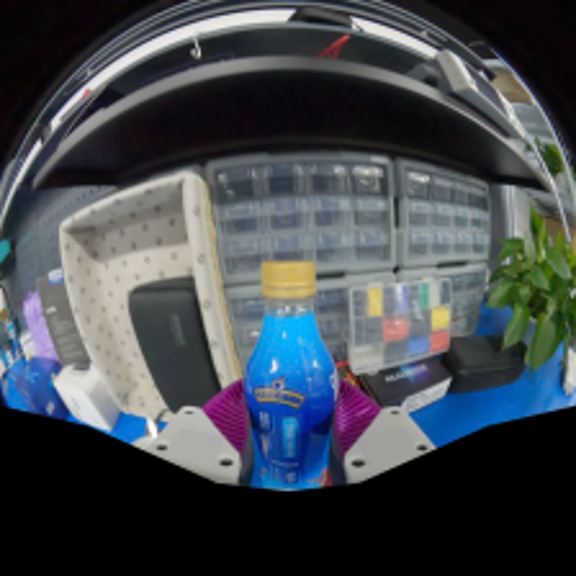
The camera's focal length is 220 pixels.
Depth of the blue plastic bottle from the viewer, in millimeters? It may not be in the frame, in which case answer 'null'.
Answer:
95 mm.
Estimate, in the real 3D scene, the distance from pixel (x=451, y=212) to pixel (x=423, y=135). (Unit: millimeters)
Answer:
153 mm.
